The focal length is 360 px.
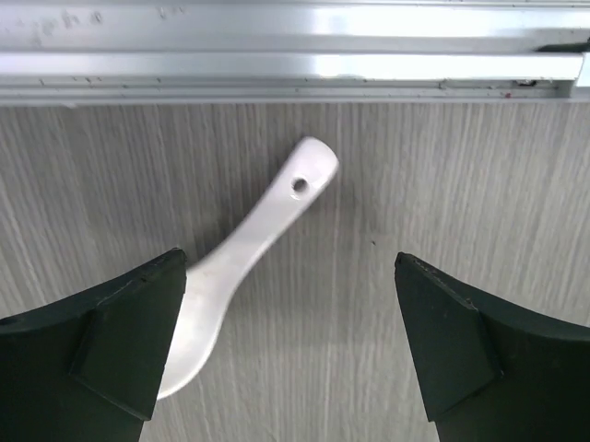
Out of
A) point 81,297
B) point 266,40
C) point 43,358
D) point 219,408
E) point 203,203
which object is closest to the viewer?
point 43,358

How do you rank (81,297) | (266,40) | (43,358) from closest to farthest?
1. (43,358)
2. (81,297)
3. (266,40)

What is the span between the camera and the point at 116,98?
0.138 metres

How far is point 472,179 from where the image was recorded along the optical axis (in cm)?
15.5

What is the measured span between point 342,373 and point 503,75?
161 millimetres

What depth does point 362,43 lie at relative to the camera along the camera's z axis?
0.137m

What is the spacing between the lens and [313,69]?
0.138m

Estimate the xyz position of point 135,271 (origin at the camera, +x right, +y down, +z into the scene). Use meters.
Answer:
(-0.053, 0.017, 0.120)

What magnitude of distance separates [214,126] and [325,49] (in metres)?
0.052

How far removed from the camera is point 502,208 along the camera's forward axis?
0.529 feet

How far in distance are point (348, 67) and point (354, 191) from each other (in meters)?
0.049

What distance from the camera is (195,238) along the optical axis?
161 millimetres

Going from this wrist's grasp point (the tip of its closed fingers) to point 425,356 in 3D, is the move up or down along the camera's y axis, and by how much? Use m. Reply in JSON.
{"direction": "down", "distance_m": 0.027}

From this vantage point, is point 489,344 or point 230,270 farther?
point 230,270

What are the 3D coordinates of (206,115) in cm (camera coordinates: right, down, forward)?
(-3.5, -4.1, 14.2)

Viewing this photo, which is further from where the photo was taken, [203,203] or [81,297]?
[203,203]

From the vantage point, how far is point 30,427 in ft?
0.226

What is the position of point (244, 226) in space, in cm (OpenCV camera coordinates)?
(-2.2, 0.3, 15.4)

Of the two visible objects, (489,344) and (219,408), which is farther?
(219,408)

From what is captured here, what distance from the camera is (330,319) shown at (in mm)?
181

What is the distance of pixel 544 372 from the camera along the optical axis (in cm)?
6.2

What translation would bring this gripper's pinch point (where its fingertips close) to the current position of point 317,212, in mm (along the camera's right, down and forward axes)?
(12, -22, 9)

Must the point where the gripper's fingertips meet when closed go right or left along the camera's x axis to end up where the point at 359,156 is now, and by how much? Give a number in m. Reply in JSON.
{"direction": "right", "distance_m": 0.029}

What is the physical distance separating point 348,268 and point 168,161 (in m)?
0.093

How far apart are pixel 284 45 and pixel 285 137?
0.034m

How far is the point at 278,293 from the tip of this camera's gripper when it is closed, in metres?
0.030

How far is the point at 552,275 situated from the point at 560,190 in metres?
0.045
